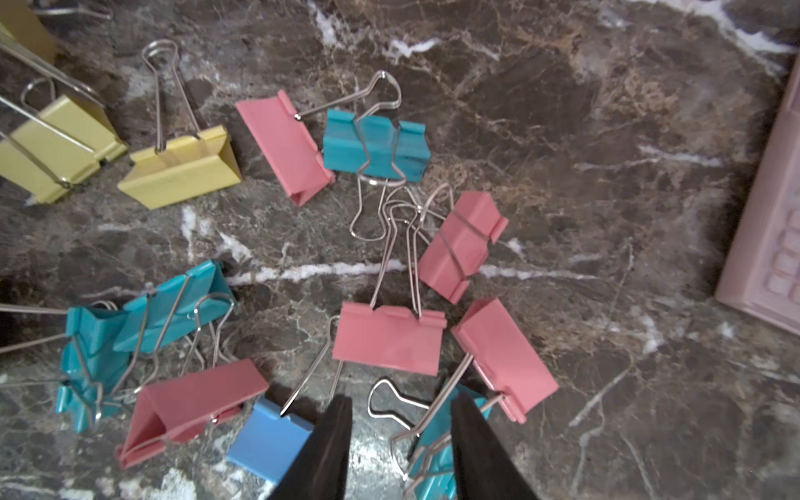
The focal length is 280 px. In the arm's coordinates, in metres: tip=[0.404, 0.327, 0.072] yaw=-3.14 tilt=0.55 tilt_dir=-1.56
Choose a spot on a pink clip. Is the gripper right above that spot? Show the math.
Pink clip: at (389, 340)
Where the gripper would land: (399, 373)
Offset right in the picture ≈ -0.004 m
Offset up in the picture ≈ 0.015 m
Picture right, in the arm's axes = (cos(yaw), sin(yaw)) = (cos(-3.14), sin(-3.14)) = (-1.000, -0.002)
Picture up, in the arm's axes = (-sin(yaw), cos(yaw)) = (0.002, -1.000)
Move = offset right * picture right + offset up * picture up = -0.004 * (-1.000, -0.002) + 0.015 * (0.002, -1.000) = (0.004, -0.015) m
Target = tip + move = (0.404, 0.327) + (0.004, -0.015) = (0.408, 0.312) m
Distance to move = sqrt(0.004^2 + (-0.015)^2) = 0.016 m
Lined up (within 0.02 m)? 0.016 < 0.02, so yes
